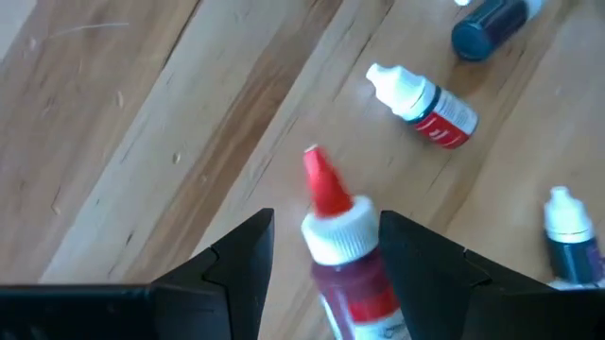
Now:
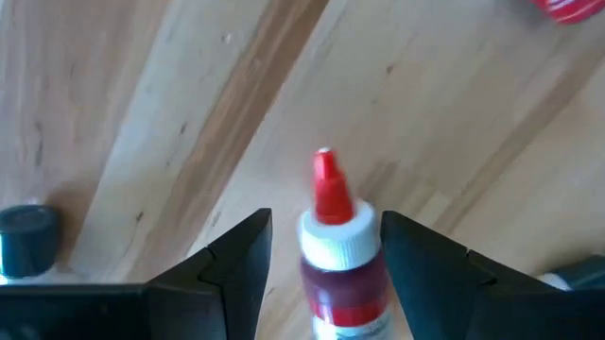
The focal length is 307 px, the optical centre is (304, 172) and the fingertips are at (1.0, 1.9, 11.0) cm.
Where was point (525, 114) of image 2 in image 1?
[442, 200]
